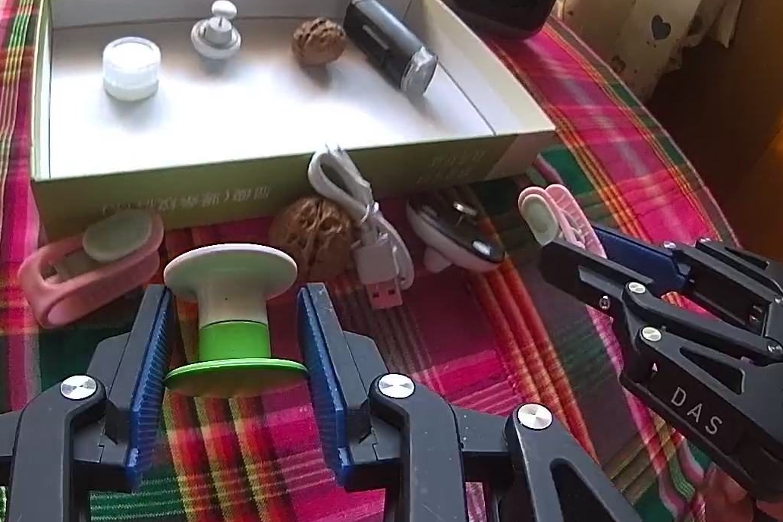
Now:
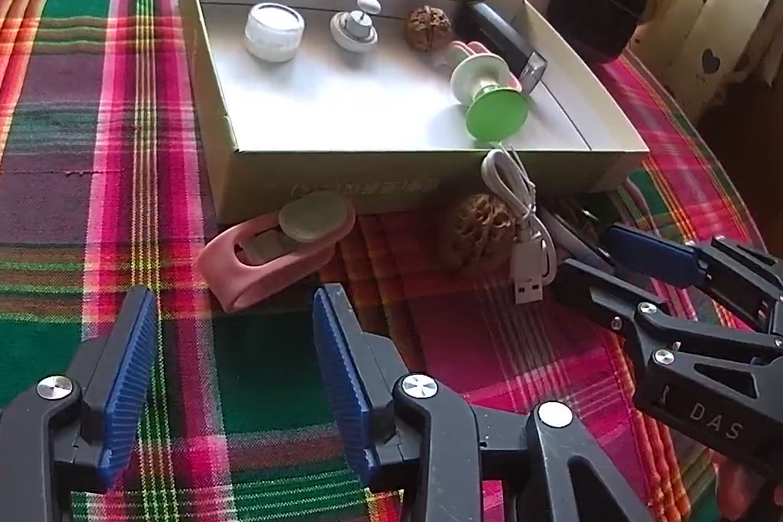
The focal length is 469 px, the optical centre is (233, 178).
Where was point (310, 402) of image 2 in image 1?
hidden
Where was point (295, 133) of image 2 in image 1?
[138, 150]
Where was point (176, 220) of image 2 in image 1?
[15, 243]
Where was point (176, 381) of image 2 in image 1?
[6, 390]
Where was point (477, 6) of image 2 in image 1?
out of view
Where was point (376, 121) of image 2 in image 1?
[229, 128]
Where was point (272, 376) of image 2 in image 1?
hidden
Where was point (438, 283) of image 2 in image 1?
hidden
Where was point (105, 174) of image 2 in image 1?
out of view
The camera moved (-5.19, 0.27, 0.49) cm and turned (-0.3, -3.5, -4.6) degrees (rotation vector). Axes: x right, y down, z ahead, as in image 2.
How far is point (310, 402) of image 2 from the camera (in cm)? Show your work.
Match in image 1: hidden, so can't triangulate
Depth ≈ 12.2 cm
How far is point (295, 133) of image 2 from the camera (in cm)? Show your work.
Match in image 1: (138, 150)
Lens distortion: small
With the camera's turn undone = (138, 150) rotated by (0.3, 3.5, 4.6) degrees = (170, 142)
Shift in x = 170 - 295 = -125 px
Pixels from centre = 170 - 233 = -63 px
Depth = (focal length × move right - pixels from centre × move ahead) / shift = (469 × (-5.19) - (-63) × 0.49) / (-125) = (-2434.11 - (-30.87)) / (-125) = -2403.24 / (-125) = 19.2 cm
